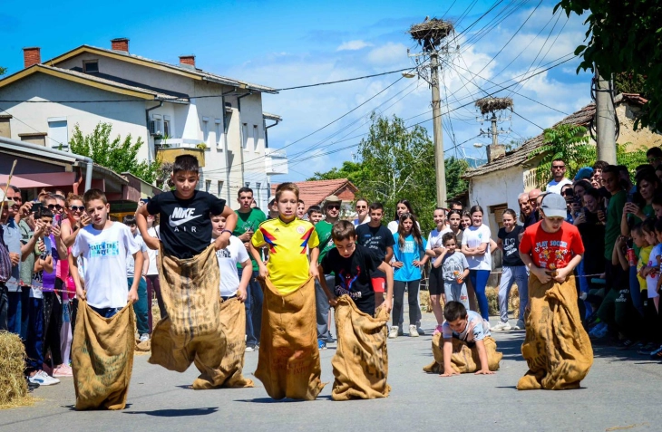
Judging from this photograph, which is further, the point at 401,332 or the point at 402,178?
the point at 402,178

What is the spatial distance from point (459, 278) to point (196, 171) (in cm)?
779

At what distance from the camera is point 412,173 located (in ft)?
175

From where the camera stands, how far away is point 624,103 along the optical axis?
102 ft

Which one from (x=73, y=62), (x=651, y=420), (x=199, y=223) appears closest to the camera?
(x=651, y=420)

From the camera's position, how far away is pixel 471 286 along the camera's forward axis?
54.3 ft

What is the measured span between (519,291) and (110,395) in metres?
9.23

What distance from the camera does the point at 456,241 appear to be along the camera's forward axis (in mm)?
16422

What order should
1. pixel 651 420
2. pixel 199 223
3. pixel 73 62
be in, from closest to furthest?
pixel 651 420 → pixel 199 223 → pixel 73 62

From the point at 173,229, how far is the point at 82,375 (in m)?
1.73

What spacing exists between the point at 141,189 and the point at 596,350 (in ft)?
88.3

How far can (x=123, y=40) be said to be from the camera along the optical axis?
201 ft

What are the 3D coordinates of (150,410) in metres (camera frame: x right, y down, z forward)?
(-1.69, 1.83, 9.31)

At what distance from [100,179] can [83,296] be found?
19.5 metres

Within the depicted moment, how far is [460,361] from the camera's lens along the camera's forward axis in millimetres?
11469

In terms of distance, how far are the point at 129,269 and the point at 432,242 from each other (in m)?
5.43

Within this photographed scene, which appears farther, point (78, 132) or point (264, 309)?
point (78, 132)

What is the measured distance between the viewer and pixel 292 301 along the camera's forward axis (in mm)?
9469

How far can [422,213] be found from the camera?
49.7m

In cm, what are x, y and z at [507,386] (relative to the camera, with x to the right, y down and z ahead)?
(180, 174, 1012)

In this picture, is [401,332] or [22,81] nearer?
[401,332]

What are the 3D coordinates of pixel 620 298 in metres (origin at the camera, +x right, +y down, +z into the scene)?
(3.86, 1.10, 13.20)

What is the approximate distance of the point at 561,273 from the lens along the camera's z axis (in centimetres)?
968
